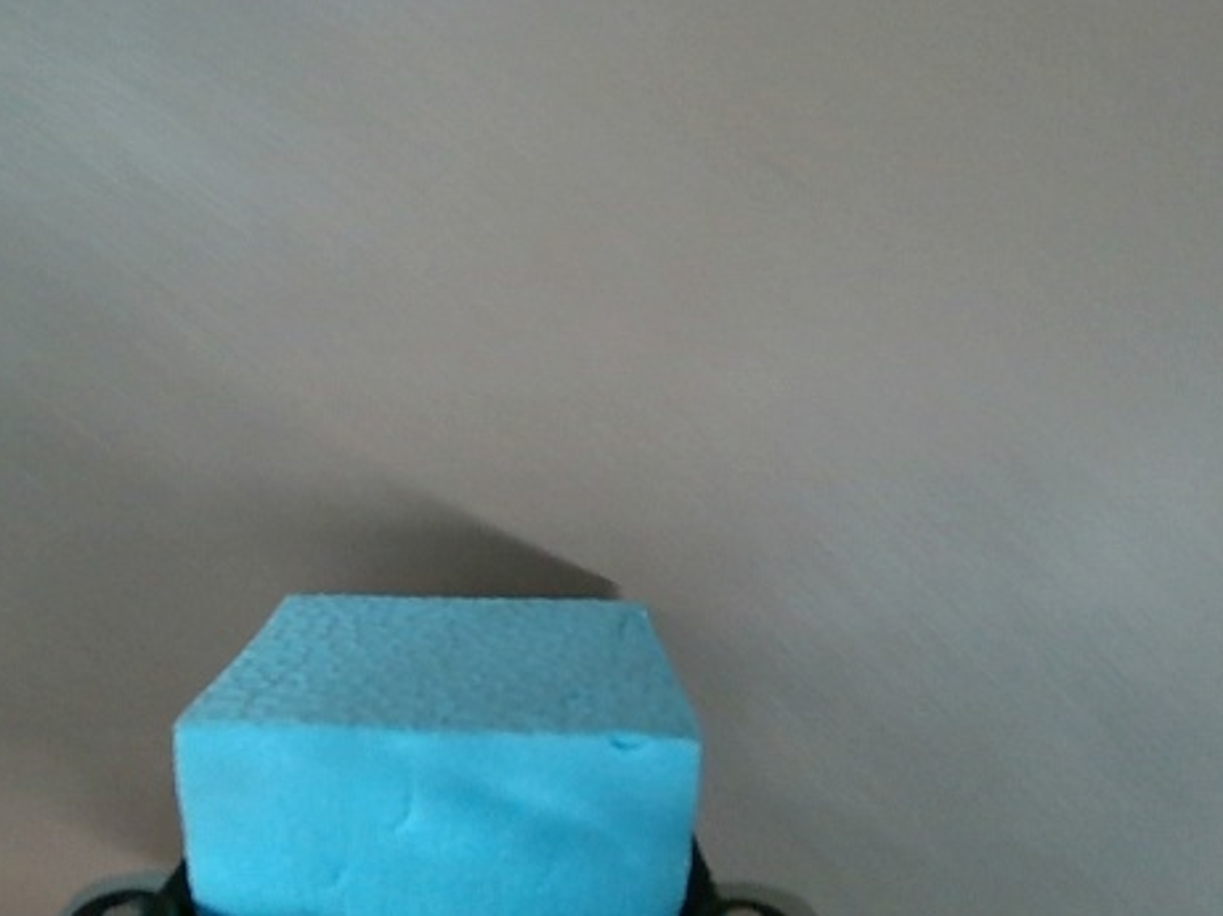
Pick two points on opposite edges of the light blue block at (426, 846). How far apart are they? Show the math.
Actual size ≈ 5.7 cm
Opposite edges: (187, 846), (688, 846)
Size in the image = 688 − 187 = 501 px
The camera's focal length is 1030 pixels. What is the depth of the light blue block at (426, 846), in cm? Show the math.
Distance = focal length × actual size ÷ size in the image = 1030 × 5.7 ÷ 501 = 11.7 cm
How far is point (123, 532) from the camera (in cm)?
17.2
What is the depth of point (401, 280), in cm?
16.7
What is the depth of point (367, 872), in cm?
11.7
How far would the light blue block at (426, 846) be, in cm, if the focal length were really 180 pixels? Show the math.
Distance = focal length × actual size ÷ size in the image = 180 × 5.7 ÷ 501 = 2.0 cm
